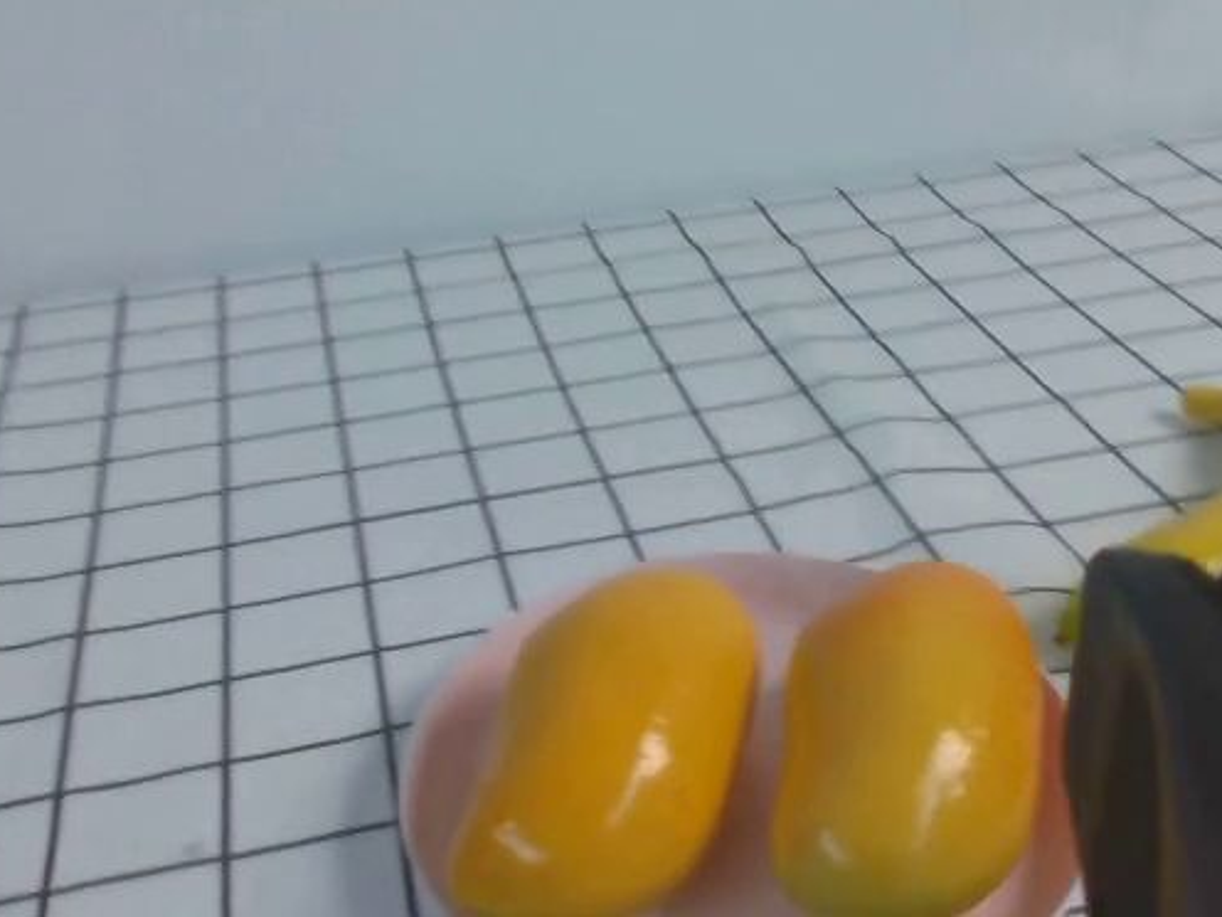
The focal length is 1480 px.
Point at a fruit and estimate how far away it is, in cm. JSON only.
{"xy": [594, 807], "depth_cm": 35.0}
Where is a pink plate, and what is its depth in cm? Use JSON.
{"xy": [787, 590], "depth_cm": 47.0}
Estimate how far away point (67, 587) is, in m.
0.521
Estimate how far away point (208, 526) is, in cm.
54.8
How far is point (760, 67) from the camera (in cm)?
75.0
